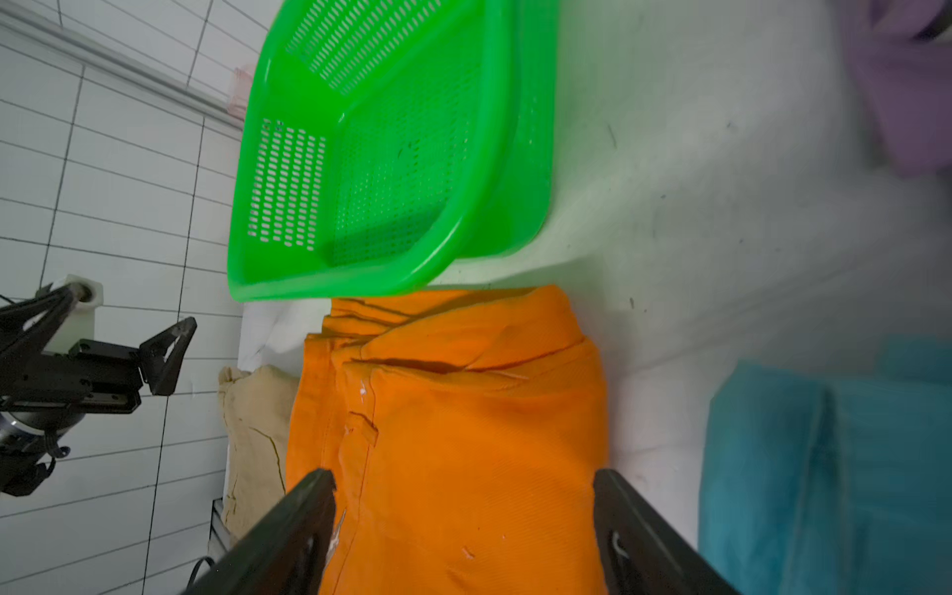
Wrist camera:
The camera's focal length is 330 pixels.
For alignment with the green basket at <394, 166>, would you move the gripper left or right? left
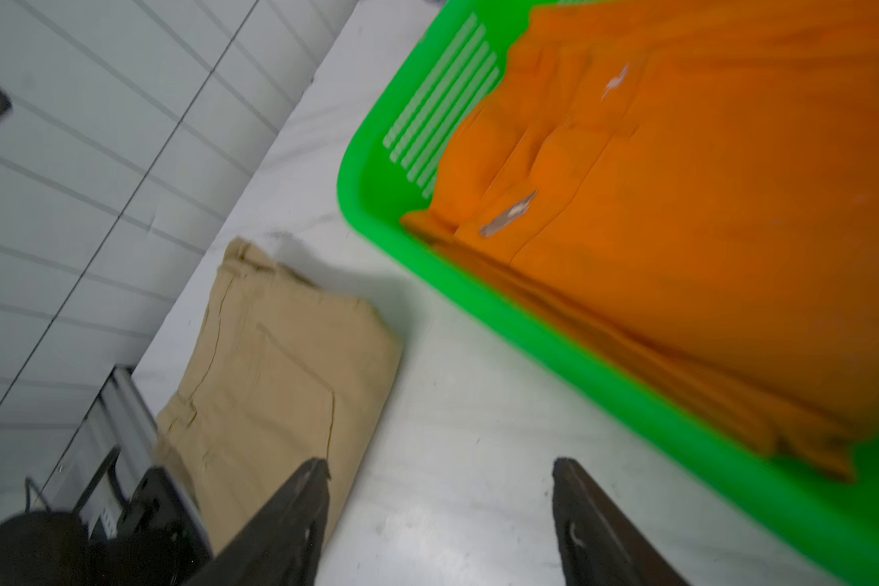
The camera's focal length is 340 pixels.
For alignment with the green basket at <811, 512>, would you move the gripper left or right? right
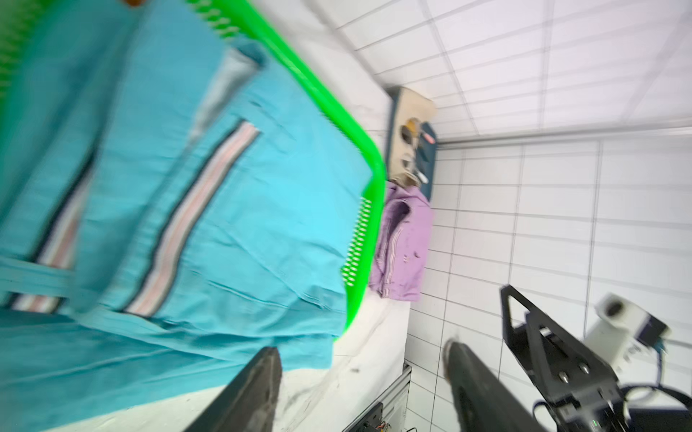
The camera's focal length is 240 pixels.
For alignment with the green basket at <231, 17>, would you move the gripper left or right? left
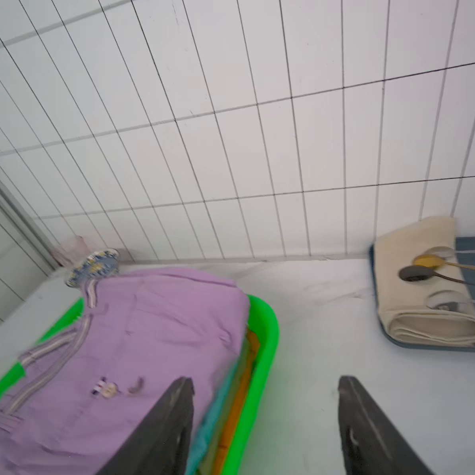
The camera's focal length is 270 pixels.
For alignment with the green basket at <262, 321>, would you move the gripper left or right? left
